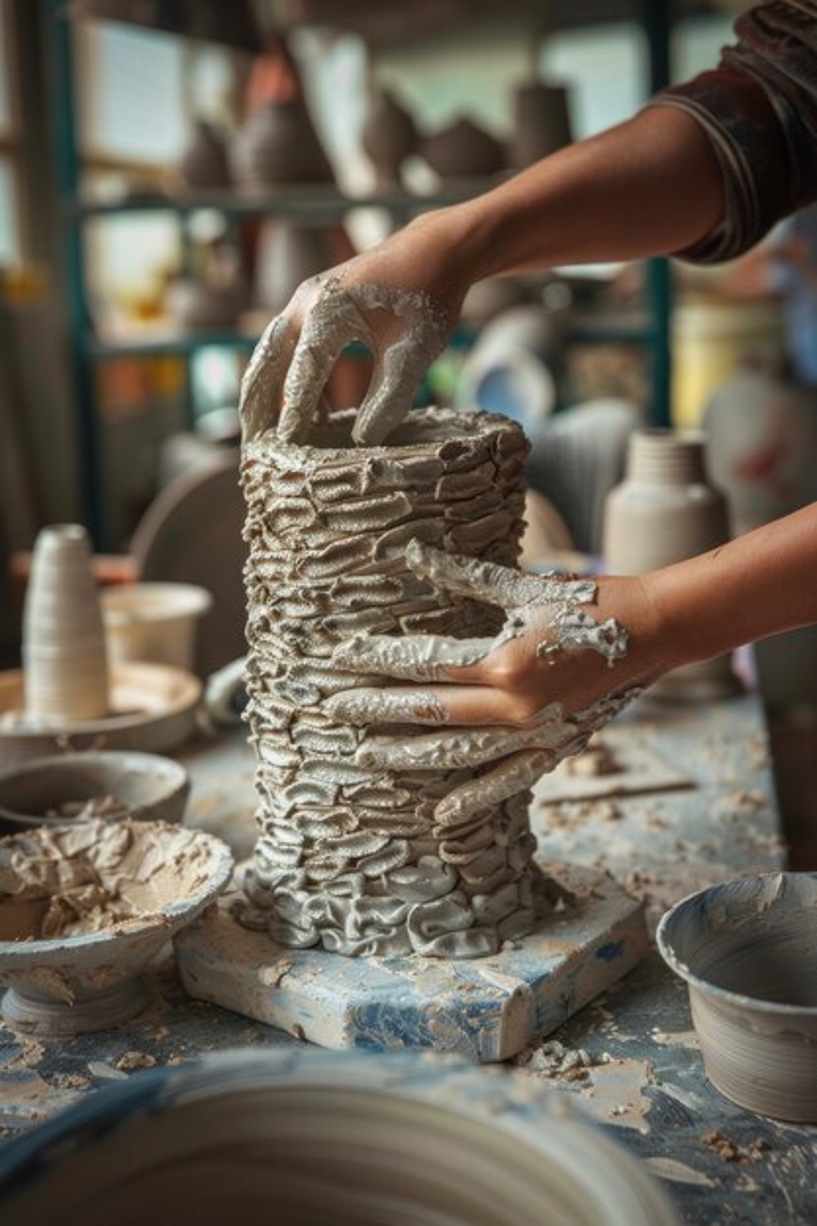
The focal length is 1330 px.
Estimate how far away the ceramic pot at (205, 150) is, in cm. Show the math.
Edges: (203, 119), (203, 191)
Actual span ≈ 26.7 cm
Span in the image = 191 − 119 = 72 px
Depth = focal length × actual span / span in the image = 1330 × 26.7 / 72 = 493.2 cm
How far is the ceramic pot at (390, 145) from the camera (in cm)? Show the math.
Edges: (369, 101), (401, 180)
Actual span ≈ 30.7 cm
Span in the image = √((401 − 369)² + (180 − 101)²) = 85 px
Depth = focal length × actual span / span in the image = 1330 × 30.7 / 85 = 480.4 cm
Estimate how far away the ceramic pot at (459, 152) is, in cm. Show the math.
Edges: (422, 150), (507, 150)
Actual span ≈ 29.2 cm
Span in the image = 507 − 422 = 85 px
Depth = focal length × actual span / span in the image = 1330 × 29.2 / 85 = 456.9 cm
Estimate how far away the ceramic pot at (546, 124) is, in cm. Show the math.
Edges: (534, 79), (534, 164)
Actual span ≈ 28.8 cm
Span in the image = 164 − 79 = 85 px
Depth = focal length × actual span / span in the image = 1330 × 28.8 / 85 = 450.6 cm
